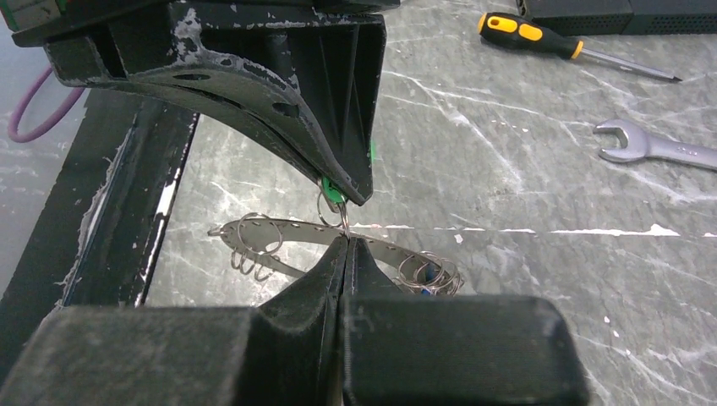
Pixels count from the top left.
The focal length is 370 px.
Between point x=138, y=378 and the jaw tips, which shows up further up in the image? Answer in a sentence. In the image, the jaw tips appear further up.
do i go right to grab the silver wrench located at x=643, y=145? Yes
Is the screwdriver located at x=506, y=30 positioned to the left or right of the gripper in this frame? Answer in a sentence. The side of the gripper that the screwdriver located at x=506, y=30 is on is the right.
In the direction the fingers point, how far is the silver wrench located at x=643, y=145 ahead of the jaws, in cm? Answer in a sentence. The silver wrench located at x=643, y=145 lies ahead of the gripper tips, along the gripper axis, by 16.2 cm.
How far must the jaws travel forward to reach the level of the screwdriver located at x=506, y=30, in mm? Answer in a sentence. To be level with the screwdriver located at x=506, y=30, the gripper must still advance 285 mm.
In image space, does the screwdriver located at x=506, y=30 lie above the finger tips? Yes.
